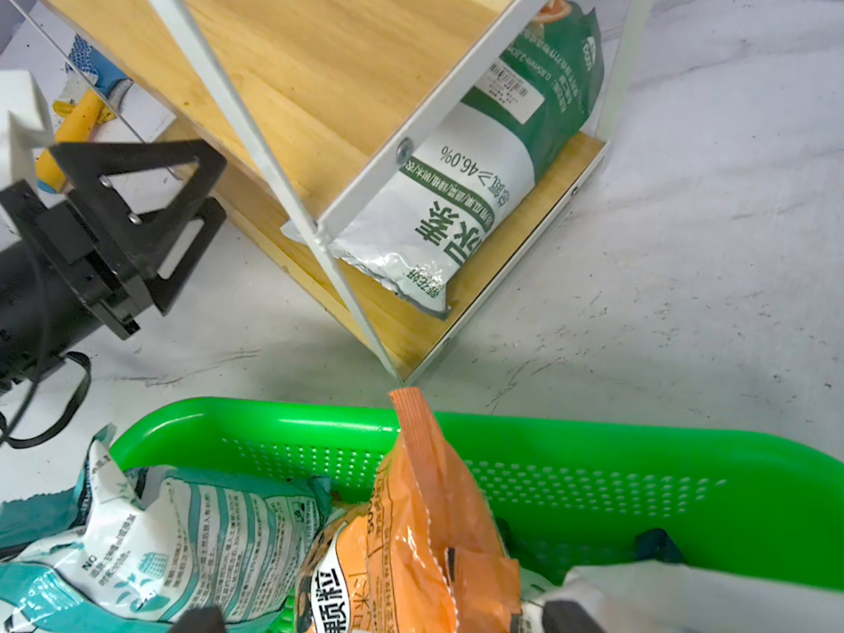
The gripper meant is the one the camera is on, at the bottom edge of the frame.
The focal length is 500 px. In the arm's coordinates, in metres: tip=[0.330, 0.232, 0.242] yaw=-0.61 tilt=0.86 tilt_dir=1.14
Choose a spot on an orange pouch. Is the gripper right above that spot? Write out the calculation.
Orange pouch: at (413, 566)
Going straight down, the gripper lands at: (422, 603)
Offset right in the picture ≈ -0.003 m
Offset up in the picture ≈ 0.011 m
Picture right, in the arm's axes = (cos(yaw), sin(yaw)) = (cos(-0.61), sin(-0.61)) = (0.820, -0.573)
Picture up, in the arm's axes = (-sin(yaw), cos(yaw)) = (0.573, 0.820)
Move = offset right × picture right + offset up × picture up = -0.003 × (0.820, -0.573) + 0.011 × (0.573, 0.820) = (0.004, 0.011) m
Goal = tip + move = (0.330, 0.232) + (0.004, 0.011) = (0.334, 0.243) m
Distance to move = √(0.004² + 0.011²) = 0.012 m
Lined up (within 0.02 m)? 0.012 < 0.02, so yes
